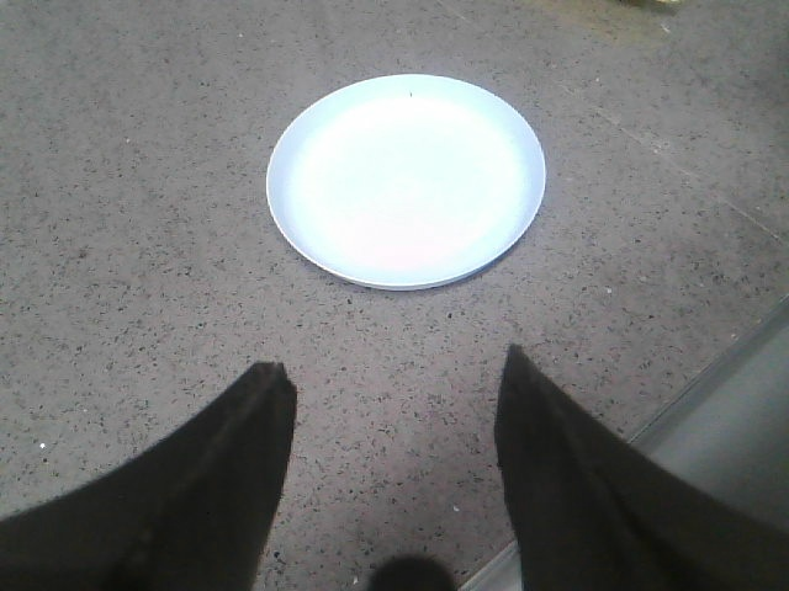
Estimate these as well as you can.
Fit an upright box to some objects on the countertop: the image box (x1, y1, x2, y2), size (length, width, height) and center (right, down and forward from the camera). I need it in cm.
white plate: [266, 75, 545, 289], [17.5, 17.3, 1.7], [0.6, -8.1, 40.6] cm

